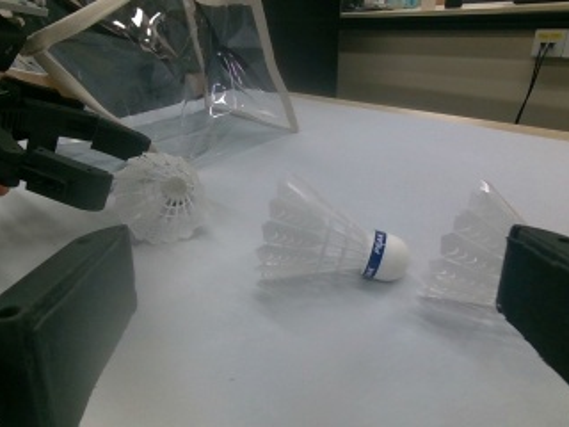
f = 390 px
Of the spot at [411, 394] and the spot at [436, 209], the more remote from the camera is the spot at [436, 209].
Of the spot at [258, 173] and the spot at [148, 378], the more remote from the camera is the spot at [258, 173].
Of the spot at [438, 232] and the spot at [456, 269], the more remote from the camera is the spot at [438, 232].
The actual distance between the spot at [210, 194] and the spot at [148, 378] is close to 0.183 m.
